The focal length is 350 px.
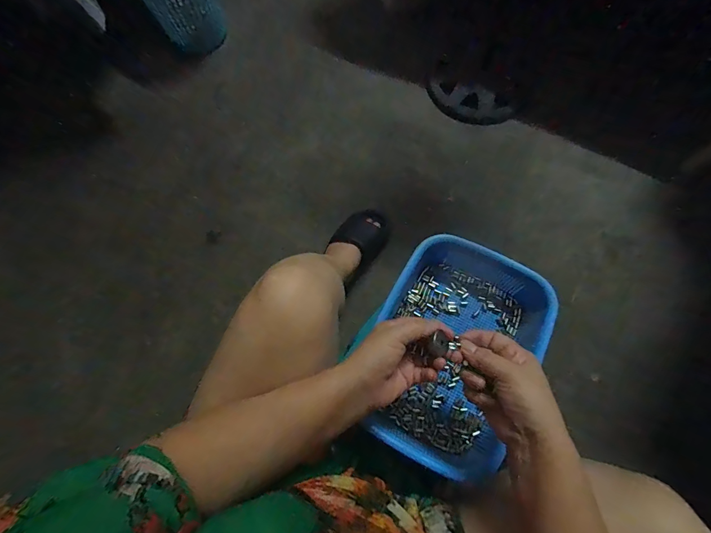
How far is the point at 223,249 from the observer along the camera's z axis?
1029 millimetres

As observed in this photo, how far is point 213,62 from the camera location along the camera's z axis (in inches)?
40.66

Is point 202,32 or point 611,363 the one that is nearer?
point 611,363

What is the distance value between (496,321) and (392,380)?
0.236 m

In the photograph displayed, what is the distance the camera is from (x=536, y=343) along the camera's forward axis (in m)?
0.475

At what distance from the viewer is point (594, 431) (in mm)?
737

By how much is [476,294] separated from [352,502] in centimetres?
33.0

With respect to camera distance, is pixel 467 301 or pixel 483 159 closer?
pixel 467 301

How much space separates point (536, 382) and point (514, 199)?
2.427 feet

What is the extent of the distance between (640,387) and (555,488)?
0.570 metres

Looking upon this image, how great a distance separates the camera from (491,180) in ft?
3.247

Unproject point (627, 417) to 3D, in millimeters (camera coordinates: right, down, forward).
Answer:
(545, 301, 705)

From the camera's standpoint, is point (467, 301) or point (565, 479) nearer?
point (565, 479)

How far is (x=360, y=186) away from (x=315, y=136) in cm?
19.4

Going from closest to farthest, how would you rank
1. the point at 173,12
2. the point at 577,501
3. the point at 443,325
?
the point at 577,501
the point at 443,325
the point at 173,12

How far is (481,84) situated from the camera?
964 millimetres

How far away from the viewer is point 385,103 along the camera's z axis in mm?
982

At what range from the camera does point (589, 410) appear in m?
0.762

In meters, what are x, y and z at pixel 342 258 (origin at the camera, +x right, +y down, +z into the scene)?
(-0.026, -0.016, 0.725)

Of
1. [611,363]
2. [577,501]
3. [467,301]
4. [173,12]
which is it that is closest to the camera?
[577,501]

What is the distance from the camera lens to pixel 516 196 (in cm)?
96.4

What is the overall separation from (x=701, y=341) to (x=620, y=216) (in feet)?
1.068

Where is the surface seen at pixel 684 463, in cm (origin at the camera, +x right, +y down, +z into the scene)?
(56.0, 33.7, 60.1)
